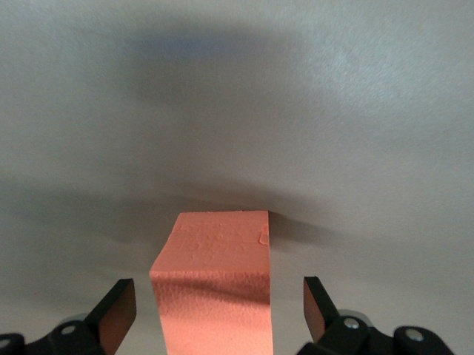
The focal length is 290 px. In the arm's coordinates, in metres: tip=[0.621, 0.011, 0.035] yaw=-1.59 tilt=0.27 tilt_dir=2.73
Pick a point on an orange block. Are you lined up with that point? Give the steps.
Orange block: pixel (215, 284)
Where the gripper would land: (219, 282)
Offset right in the image ~ 0.002 m
Offset up in the image ~ 0.018 m
Image right, in the arm's axes = (cos(yaw), sin(yaw)) = (cos(-1.59), sin(-1.59)) = (-0.019, -1.000)
Image up, in the arm's axes = (-sin(yaw), cos(yaw)) = (1.000, -0.019)
Move = offset right * image right + offset up * image up = 0.002 * (-0.019, -1.000) + 0.018 * (1.000, -0.019) = (0.018, -0.002) m
New position = tip + move = (0.621, 0.011) + (0.018, -0.002) = (0.639, 0.009) m
Length of the move = sqrt(0.018**2 + (-0.002)**2) = 0.018 m
Lined up (within 0.02 m)? 0.018 < 0.02, so yes
